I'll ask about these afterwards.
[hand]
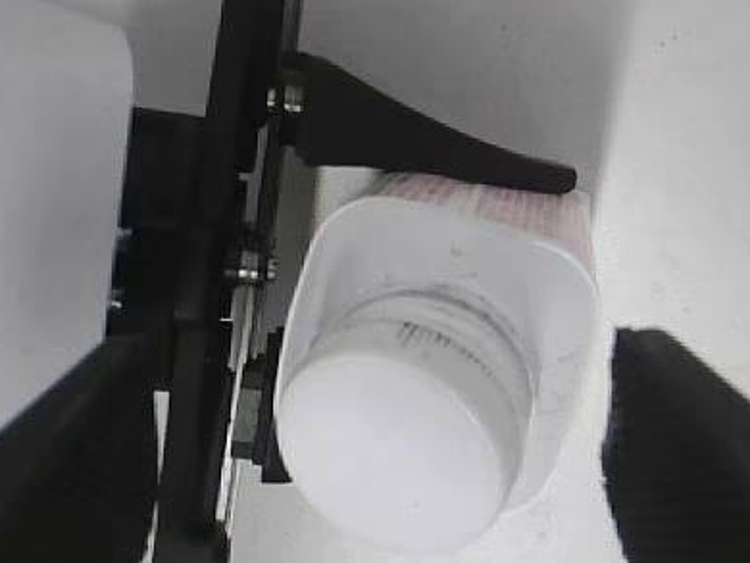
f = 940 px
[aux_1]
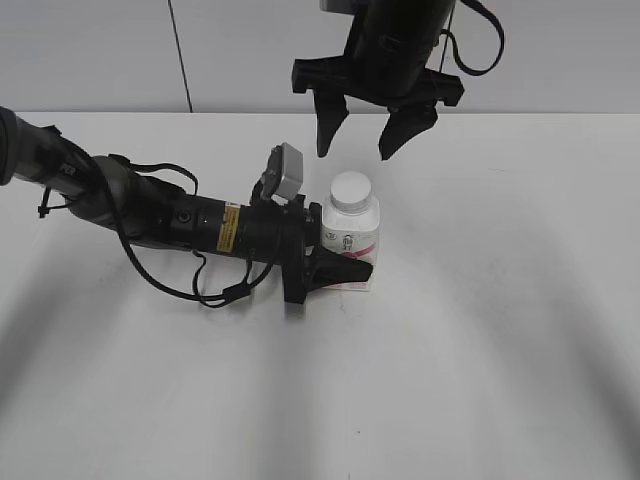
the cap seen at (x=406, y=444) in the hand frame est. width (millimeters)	37
